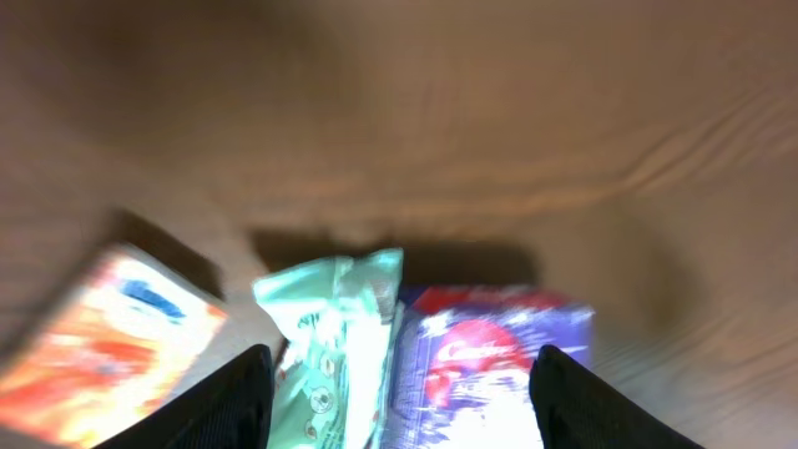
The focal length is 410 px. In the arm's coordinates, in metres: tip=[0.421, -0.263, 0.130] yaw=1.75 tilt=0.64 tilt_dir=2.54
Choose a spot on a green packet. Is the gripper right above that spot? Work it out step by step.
Green packet: at (328, 298)
Going straight down, the gripper lands at: (300, 295)
Error right in the image ≈ 0.013 m
Error up in the image ≈ -0.002 m
Image right, in the arm's axes = (cos(yaw), sin(yaw)) = (cos(1.75), sin(1.75)) = (-0.178, 0.984)
Image up, in the arm's axes = (-sin(yaw), cos(yaw)) = (-0.984, -0.178)
Move = error right × image right + error up × image up = 0.013 × (-0.178, 0.984) + (-0.002) × (-0.984, -0.178) = (0.000, 0.013) m
Goal = tip + move = (0.421, -0.263) + (0.000, 0.013) = (0.421, -0.250) m
Length of the move = √(0.000² + 0.013²) = 0.013 m
Lined up (within 0.02 m)? 0.013 < 0.02, so yes
